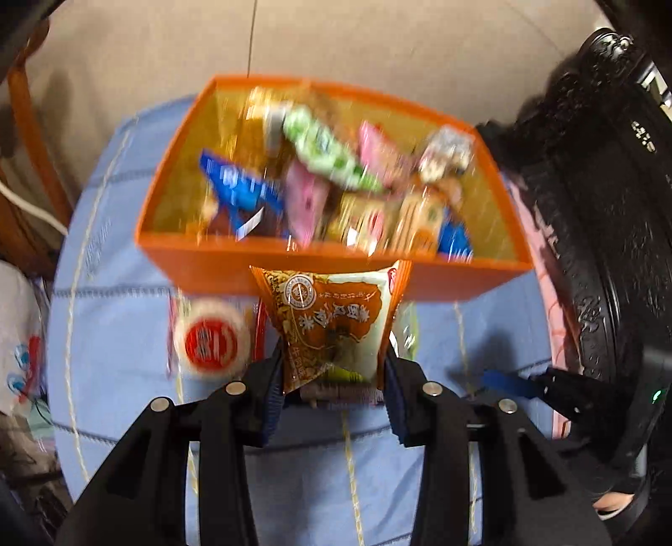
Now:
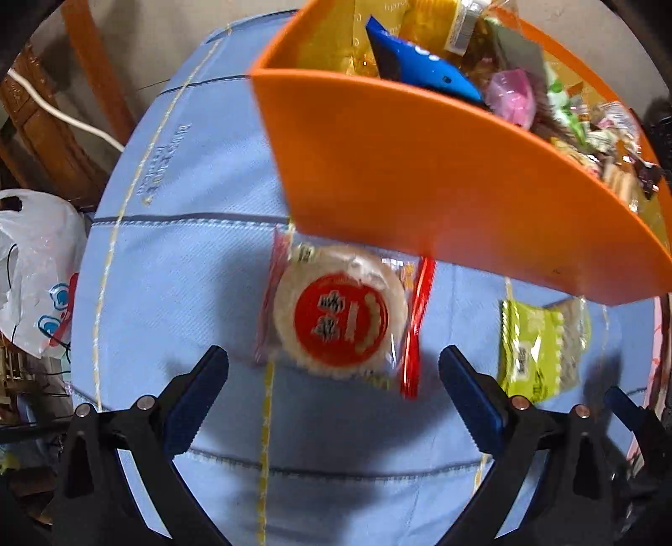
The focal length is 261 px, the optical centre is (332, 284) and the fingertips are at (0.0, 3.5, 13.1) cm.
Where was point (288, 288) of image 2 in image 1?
[178, 329]
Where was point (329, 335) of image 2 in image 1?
[205, 355]
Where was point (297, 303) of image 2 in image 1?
[183, 337]
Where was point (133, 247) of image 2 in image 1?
[86, 312]
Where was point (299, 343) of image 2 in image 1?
[189, 361]
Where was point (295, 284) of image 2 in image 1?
[181, 327]
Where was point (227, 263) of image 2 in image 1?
[147, 316]
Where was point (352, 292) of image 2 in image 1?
[214, 328]
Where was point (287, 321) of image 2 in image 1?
[181, 350]
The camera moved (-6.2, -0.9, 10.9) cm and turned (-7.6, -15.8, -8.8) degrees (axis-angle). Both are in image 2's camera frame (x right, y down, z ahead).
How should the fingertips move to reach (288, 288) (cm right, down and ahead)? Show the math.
Match in image 1: (178, 329)
Lens distortion: too large to triangulate
Depth ≈ 14.7 cm
Right of the camera = (x − centre x) × depth ÷ focal length = (288 − 332) × 14.7 ÷ 261 = -2.5 cm
Down from the camera = (y − centre y) × depth ÷ focal length = (288 − 284) × 14.7 ÷ 261 = 0.2 cm
Offset = (right, down, depth) − fingertips = (-2.5, 0.2, 14.7) − (0.0, 3.5, 13.1) = (-2.5, -3.3, 1.6) cm
Would the fingertips close on that exact spot? no
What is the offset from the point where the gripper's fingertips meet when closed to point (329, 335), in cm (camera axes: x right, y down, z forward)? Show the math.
Match in image 1: (205, 355)
Lens distortion: too large to triangulate
Depth ≈ 14.2 cm
Right of the camera = (x − centre x) × depth ÷ focal length = (329 − 332) × 14.2 ÷ 261 = -0.2 cm
Down from the camera = (y − centre y) × depth ÷ focal length = (335 − 284) × 14.2 ÷ 261 = 2.8 cm
Offset = (right, down, depth) − fingertips = (-0.2, 2.8, 14.2) − (0.0, 3.5, 13.1) = (-0.2, -0.7, 1.1) cm
Would the fingertips close on that exact spot? maybe
